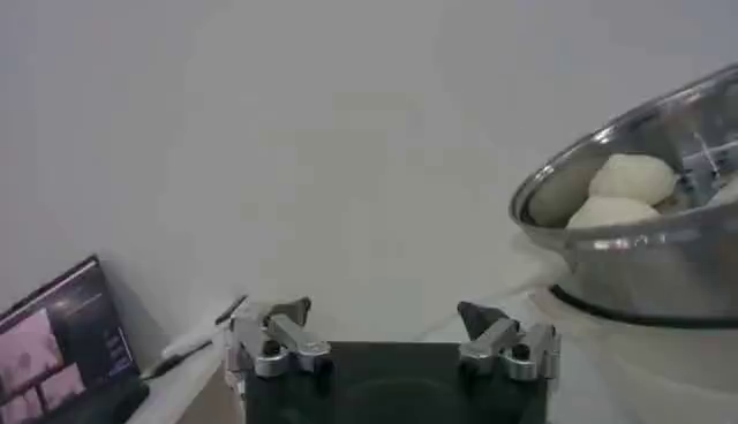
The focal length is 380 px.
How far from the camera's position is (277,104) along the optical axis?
653 millimetres

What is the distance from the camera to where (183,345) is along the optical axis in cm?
66.8

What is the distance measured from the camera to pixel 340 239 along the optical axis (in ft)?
2.260

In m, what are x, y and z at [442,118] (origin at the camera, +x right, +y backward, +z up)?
(0.124, -0.622, 0.155)

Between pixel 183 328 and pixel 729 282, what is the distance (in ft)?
2.645

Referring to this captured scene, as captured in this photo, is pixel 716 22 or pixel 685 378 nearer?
pixel 685 378

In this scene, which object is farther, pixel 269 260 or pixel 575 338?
pixel 269 260

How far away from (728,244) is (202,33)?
72.2 cm

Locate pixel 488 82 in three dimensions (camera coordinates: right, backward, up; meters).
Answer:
(0.193, -0.599, 0.206)

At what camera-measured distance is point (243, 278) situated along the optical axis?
724mm

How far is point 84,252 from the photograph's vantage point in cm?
74.4

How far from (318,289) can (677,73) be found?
0.666 meters

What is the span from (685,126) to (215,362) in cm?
64.4

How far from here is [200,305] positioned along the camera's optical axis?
0.742 m

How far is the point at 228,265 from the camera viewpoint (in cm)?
72.2

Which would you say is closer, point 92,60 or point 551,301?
point 551,301

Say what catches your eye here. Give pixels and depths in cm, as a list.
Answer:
- laptop screen (63,340): 73.5 cm

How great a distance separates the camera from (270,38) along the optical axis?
2.074 ft
